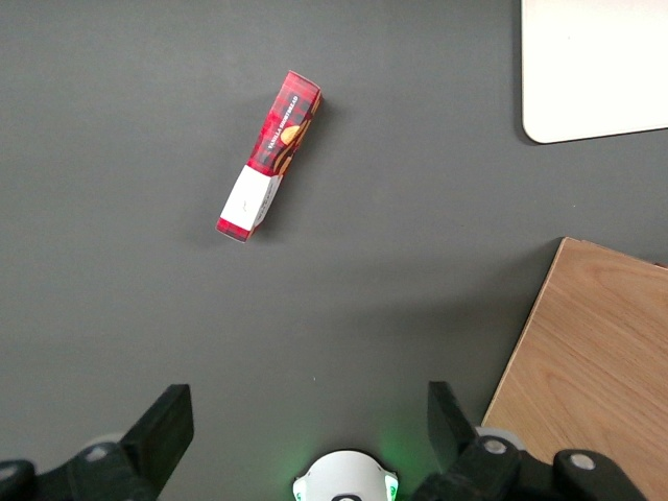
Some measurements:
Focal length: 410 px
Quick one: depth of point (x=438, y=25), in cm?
55 cm

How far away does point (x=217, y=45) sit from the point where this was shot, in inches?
22 in

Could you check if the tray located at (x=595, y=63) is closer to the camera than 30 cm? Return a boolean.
false

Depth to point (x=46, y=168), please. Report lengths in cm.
58 cm

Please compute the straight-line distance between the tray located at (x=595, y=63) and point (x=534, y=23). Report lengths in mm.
103 mm

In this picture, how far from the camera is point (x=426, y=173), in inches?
23 in

